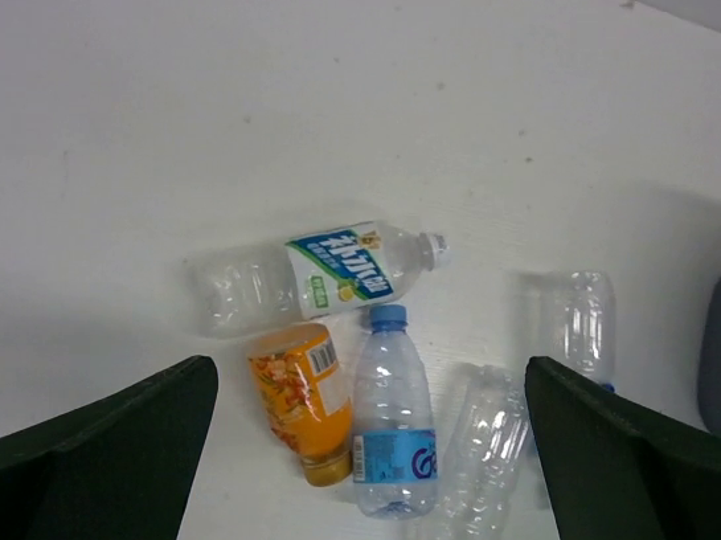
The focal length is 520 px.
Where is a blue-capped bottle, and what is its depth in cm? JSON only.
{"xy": [393, 432], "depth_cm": 37.6}
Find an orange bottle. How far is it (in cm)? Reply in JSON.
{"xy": [299, 381], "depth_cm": 35.6}
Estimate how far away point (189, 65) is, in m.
0.427
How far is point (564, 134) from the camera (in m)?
0.504
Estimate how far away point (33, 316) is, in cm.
38.4
